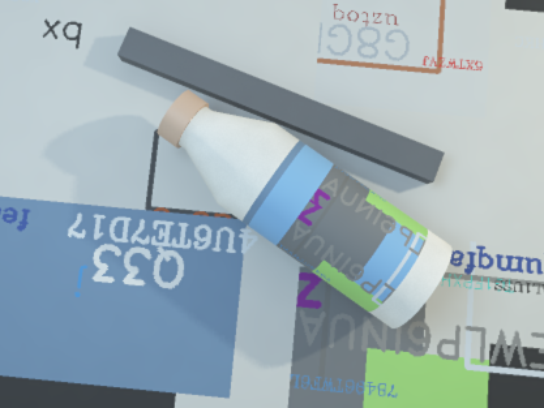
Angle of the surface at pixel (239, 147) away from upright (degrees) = 66
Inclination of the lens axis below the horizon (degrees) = 85
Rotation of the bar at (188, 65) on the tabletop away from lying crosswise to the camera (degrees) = 22
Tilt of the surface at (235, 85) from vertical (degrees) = 90
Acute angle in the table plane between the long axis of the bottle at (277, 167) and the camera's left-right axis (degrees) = 35
